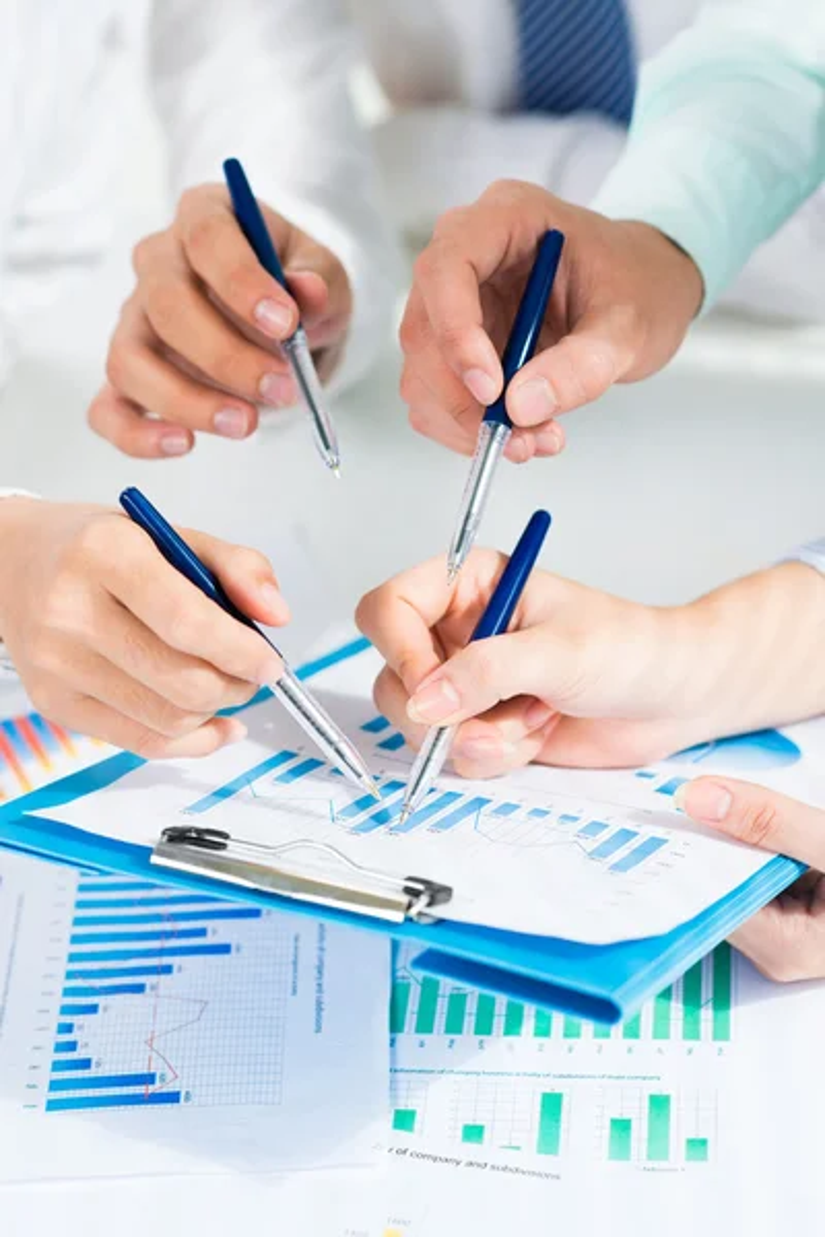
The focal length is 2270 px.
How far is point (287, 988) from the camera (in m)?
0.87
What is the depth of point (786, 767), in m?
0.89
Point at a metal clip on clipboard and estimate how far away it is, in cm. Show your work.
Pixel: (295, 881)
Edge pixels: (157, 844), (444, 904)
Size in pixels = √((444 − 157)² + (904 − 844)²) = 293 px
Actual size ≈ 10.1 cm
Distance = focal length × actual size ÷ size in pixels = 2270 × 10.1 ÷ 293 = 78.2 cm
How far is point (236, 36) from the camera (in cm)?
127.4
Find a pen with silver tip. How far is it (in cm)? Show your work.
Pixel: (498, 411)
Edge pixels: (452, 580), (555, 229)
Size in pixels = √((555 − 452)² + (580 − 229)²) = 366 px
Actual size ≈ 14.7 cm
Distance = focal length × actual size ÷ size in pixels = 2270 × 14.7 ÷ 366 = 91.2 cm
